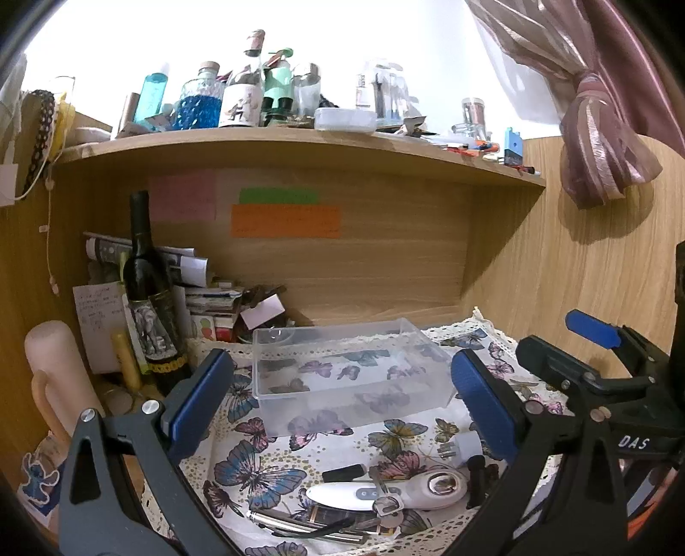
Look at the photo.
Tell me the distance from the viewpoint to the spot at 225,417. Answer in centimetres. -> About 28.4 centimetres
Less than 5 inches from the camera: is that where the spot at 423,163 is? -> No
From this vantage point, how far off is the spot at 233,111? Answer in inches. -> About 9.4 inches
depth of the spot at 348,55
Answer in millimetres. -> About 419 millimetres
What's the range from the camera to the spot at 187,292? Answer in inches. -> About 14.1 inches
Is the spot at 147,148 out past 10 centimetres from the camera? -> Yes
